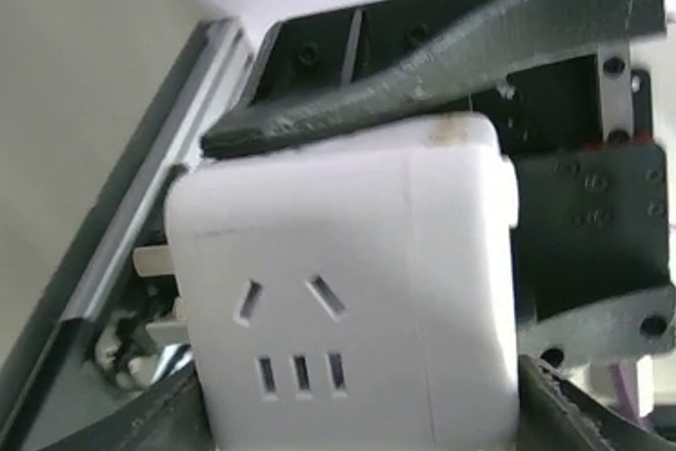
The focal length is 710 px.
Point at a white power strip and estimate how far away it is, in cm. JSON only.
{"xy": [342, 264], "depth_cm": 11.6}
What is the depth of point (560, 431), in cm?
10.8
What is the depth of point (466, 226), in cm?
11.1
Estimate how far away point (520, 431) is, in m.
0.134
